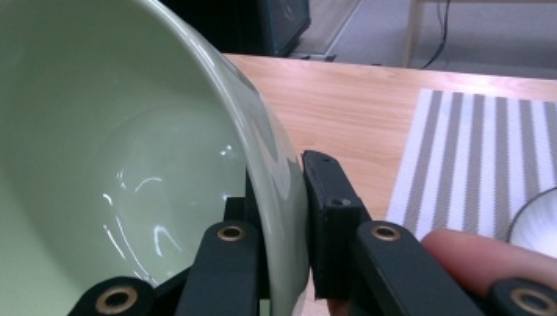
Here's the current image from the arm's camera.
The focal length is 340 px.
distance camera the bowl seen at (88, 175)
Give it in m. -> 0.166 meters
distance camera the surface at (543, 174)
Give it in m. -> 0.320 meters
distance camera the surface at (2, 165)
Give it in m. -> 0.150 meters
distance camera the surface at (233, 32)
Give it in m. -> 1.410 meters
distance camera the surface at (463, 25)
Give it in m. -> 1.896 meters
